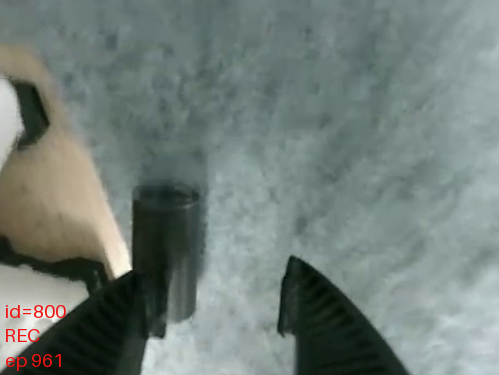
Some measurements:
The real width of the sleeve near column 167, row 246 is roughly 1.9 cm.
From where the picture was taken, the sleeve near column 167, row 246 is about 12.7 cm away.
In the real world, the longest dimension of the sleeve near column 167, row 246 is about 3.9 cm.
